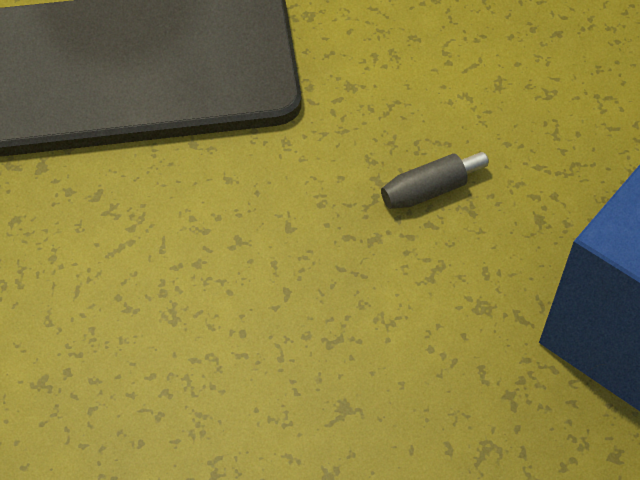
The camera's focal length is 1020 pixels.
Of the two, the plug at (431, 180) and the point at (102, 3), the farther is the point at (102, 3).
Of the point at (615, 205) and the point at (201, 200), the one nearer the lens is the point at (615, 205).
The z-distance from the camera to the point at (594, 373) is 31 cm.
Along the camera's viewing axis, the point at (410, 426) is 31 cm out.
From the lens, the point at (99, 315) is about 33 cm away.
